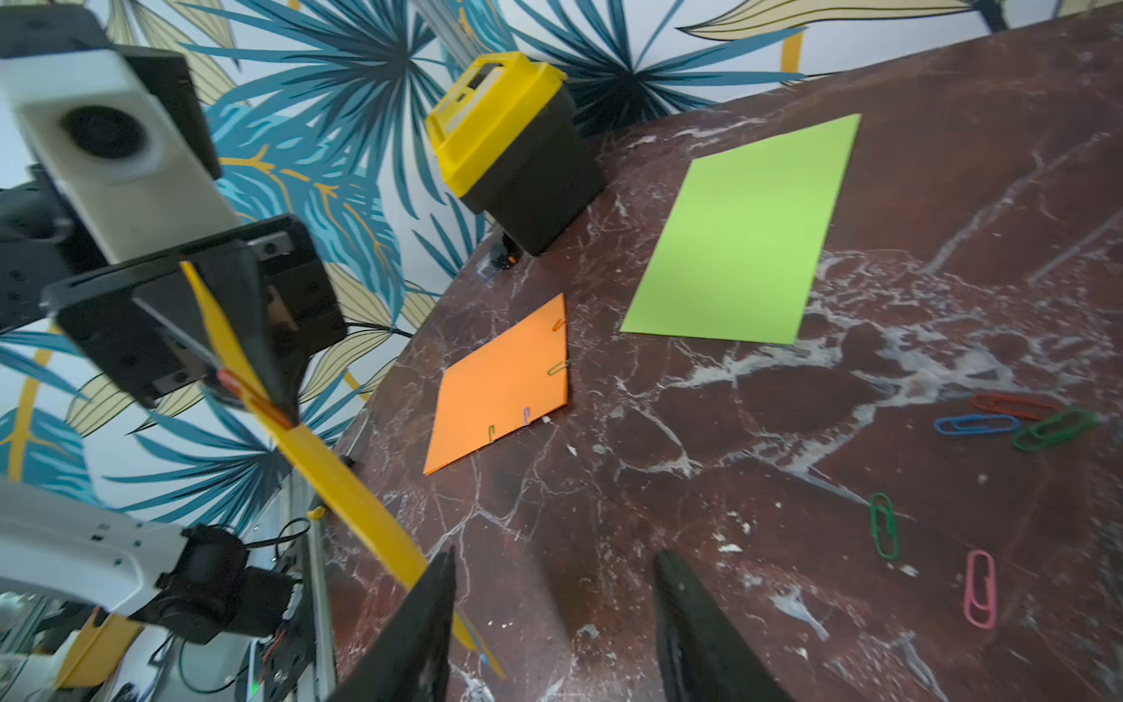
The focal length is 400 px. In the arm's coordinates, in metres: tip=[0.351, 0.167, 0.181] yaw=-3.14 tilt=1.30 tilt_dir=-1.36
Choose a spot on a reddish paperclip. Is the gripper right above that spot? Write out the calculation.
Reddish paperclip: pixel (1000, 405)
Going straight down, the gripper lands at: (754, 667)
Error right in the picture ≈ 0.144 m
Error up in the picture ≈ 0.084 m
Picture right, in the arm's axes = (cos(yaw), sin(yaw)) = (cos(-3.14), sin(-3.14)) = (-1.000, -0.002)
Picture up, in the arm's axes = (-sin(yaw), cos(yaw)) = (0.002, -1.000)
Move = error right · picture right + error up · picture up = 0.144 · (-1.000, -0.002) + 0.084 · (0.002, -1.000) = (-0.144, -0.084) m
Goal = tip + move = (0.351, 0.167) + (-0.144, -0.084) = (0.207, 0.083) m
Length of the move = √((-0.144)² + (-0.084)²) = 0.167 m
Lined up (within 0.02 m)? 0.167 ≥ 0.02, so no
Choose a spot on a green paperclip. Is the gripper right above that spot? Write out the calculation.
Green paperclip: pixel (875, 508)
Going straight down, the gripper lands at: (754, 667)
Error right in the picture ≈ 0.078 m
Error up in the picture ≈ 0.054 m
Picture right, in the arm's axes = (cos(yaw), sin(yaw)) = (cos(-3.14), sin(-3.14)) = (-1.000, -0.002)
Picture up, in the arm's axes = (-sin(yaw), cos(yaw)) = (0.002, -1.000)
Move = error right · picture right + error up · picture up = 0.078 · (-1.000, -0.002) + 0.054 · (0.002, -1.000) = (-0.078, -0.054) m
Goal = tip + move = (0.351, 0.167) + (-0.078, -0.054) = (0.273, 0.113) m
Length of the move = √((-0.078)² + (-0.054)²) = 0.095 m
Lined up (within 0.02 m)? 0.095 ≥ 0.02, so no
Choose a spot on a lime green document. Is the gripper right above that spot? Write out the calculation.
Lime green document: pixel (734, 259)
Going straight down, the gripper lands at: (754, 667)
Error right in the picture ≈ 0.071 m, ignoring height (the point only appears left of the landing spot because of the viewpoint)
Error up in the picture ≈ 0.253 m
Picture right, in the arm's axes = (cos(yaw), sin(yaw)) = (cos(-3.14), sin(-3.14)) = (-1.000, -0.002)
Picture up, in the arm's axes = (-sin(yaw), cos(yaw)) = (0.002, -1.000)
Move = error right · picture right + error up · picture up = 0.071 · (-1.000, -0.002) + 0.253 · (0.002, -1.000) = (-0.070, -0.253) m
Goal = tip + move = (0.351, 0.167) + (-0.070, -0.253) = (0.281, -0.086) m
Length of the move = √((-0.070)² + (-0.253)²) = 0.263 m
Lined up (within 0.02 m)? 0.263 ≥ 0.02, so no
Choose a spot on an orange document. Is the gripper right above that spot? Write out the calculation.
Orange document: pixel (505, 386)
Going straight down, the gripper lands at: (754, 667)
Error right in the picture ≈ -0.190 m
Error up in the picture ≈ 0.249 m
Picture right, in the arm's axes = (cos(yaw), sin(yaw)) = (cos(-3.14), sin(-3.14)) = (-1.000, -0.002)
Picture up, in the arm's axes = (-sin(yaw), cos(yaw)) = (0.002, -1.000)
Move = error right · picture right + error up · picture up = -0.190 · (-1.000, -0.002) + 0.249 · (0.002, -1.000) = (0.190, -0.249) m
Goal = tip + move = (0.351, 0.167) + (0.190, -0.249) = (0.541, -0.082) m
Length of the move = √(0.190² + (-0.249)²) = 0.313 m
Lined up (within 0.02 m)? 0.313 ≥ 0.02, so no
